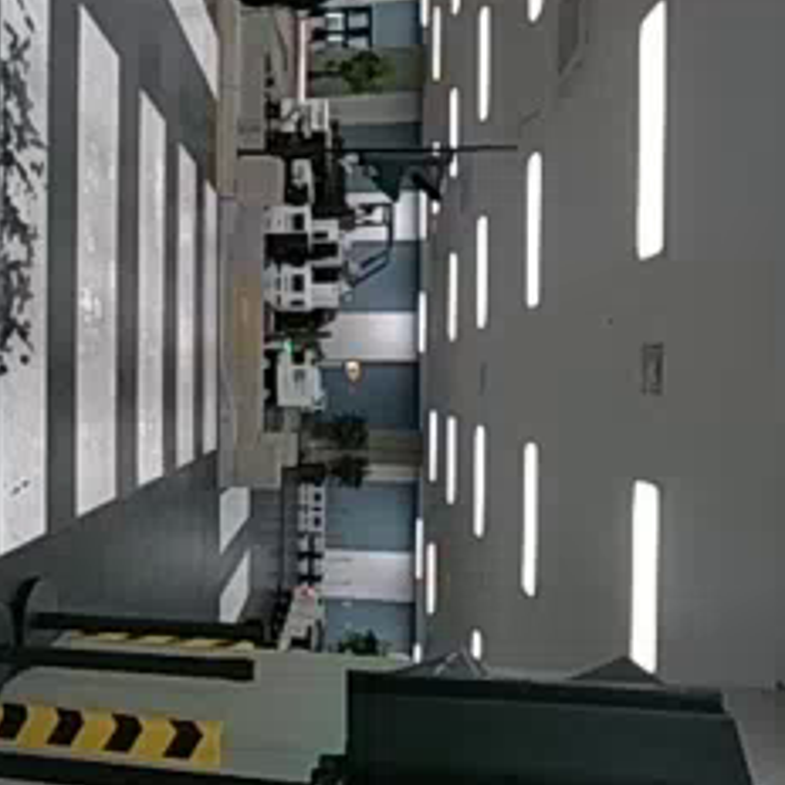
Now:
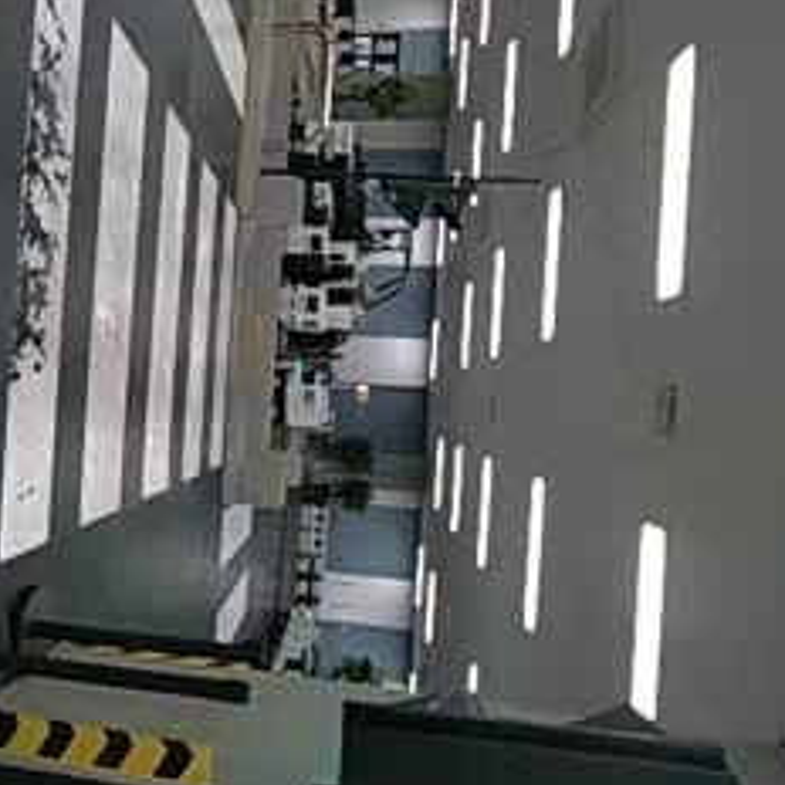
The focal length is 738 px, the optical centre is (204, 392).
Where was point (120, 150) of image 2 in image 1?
[94, 137]
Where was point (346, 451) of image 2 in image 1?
[340, 429]
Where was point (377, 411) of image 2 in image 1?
[368, 387]
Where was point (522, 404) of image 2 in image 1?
[511, 371]
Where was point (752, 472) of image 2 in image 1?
[740, 423]
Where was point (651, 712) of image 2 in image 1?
[650, 663]
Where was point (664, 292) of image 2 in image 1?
[645, 252]
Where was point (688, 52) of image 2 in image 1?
[659, 9]
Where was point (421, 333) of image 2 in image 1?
[408, 306]
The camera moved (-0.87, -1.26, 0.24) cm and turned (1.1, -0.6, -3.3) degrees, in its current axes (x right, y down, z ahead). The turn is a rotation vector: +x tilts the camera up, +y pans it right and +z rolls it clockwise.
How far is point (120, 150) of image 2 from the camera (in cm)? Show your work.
Same point in image 1: (94, 137)
Lens distortion: small
Corrected for the turn = (94, 137) rotated by (-1.1, 0.6, 3.3) degrees = (117, 147)
Shift in x = 117 - 120 = -3 px, too small to triangulate
Depth ≈ 339.5 cm
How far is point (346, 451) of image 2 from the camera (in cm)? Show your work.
Same point in image 1: (340, 429)
Lens distortion: small
Corrected for the turn = (340, 429) rotated by (-1.1, 0.6, 3.3) degrees = (345, 451)
Shift in x = 345 - 346 = -1 px, too small to triangulate
Depth ≈ 1363.3 cm
